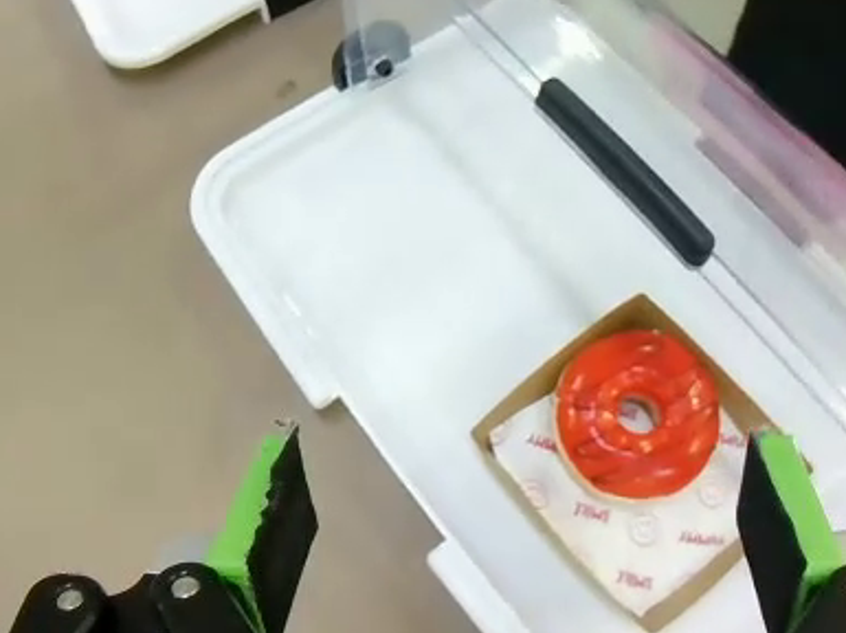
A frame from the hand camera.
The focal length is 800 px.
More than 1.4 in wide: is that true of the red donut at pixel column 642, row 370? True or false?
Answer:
true
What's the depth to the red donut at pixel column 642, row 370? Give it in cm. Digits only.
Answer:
41.9
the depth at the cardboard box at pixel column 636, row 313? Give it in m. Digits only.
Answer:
0.446
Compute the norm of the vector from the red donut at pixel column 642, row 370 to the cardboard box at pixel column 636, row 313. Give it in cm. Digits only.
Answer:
3.9
